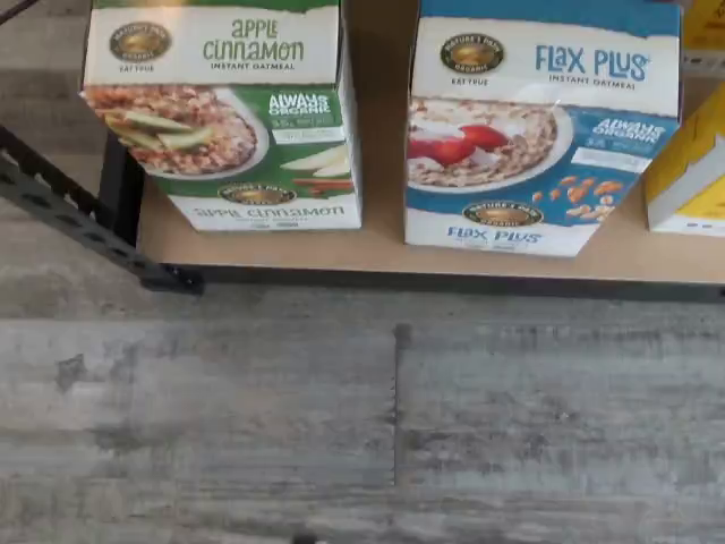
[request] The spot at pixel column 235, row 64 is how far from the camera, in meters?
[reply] 0.327
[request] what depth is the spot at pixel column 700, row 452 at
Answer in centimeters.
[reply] 54.5
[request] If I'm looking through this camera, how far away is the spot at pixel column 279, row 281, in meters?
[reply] 0.575
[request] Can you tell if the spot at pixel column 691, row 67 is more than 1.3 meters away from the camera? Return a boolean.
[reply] false
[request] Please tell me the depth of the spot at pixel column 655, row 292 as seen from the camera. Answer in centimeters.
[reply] 54.0
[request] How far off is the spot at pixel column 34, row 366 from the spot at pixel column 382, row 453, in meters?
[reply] 0.308
